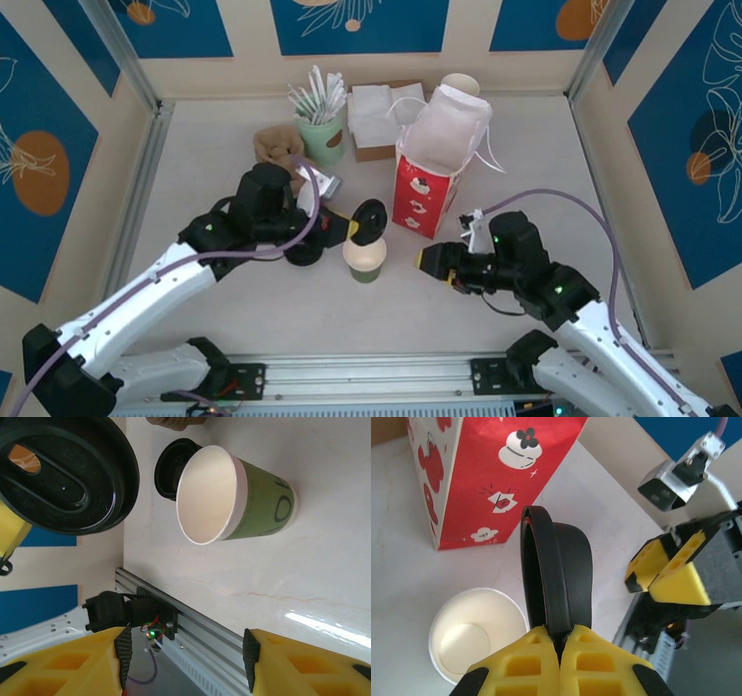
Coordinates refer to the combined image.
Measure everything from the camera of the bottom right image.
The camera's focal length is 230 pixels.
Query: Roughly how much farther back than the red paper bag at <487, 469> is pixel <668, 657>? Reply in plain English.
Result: Roughly 24.3cm.
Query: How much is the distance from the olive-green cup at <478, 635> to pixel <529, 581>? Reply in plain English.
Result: Around 18.9cm.
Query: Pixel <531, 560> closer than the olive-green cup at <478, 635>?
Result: Yep
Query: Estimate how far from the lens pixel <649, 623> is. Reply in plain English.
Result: It's roughly 45.5cm from the lens.
